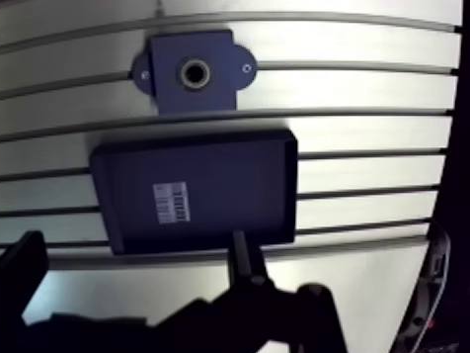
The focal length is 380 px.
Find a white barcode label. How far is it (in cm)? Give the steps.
Pixel: (170, 193)
Opposite edges: (156, 204), (188, 200)
Size in the image = sqrt((188 - 156)**2 + (204 - 200)**2) = 32 px
Real size ~ 3.6 cm
Depth = focal length * real size / size in the image = 380 * 3.6 / 32 = 42.8 cm
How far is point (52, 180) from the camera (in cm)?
41.3
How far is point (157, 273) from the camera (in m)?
0.47
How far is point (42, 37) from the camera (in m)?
0.34
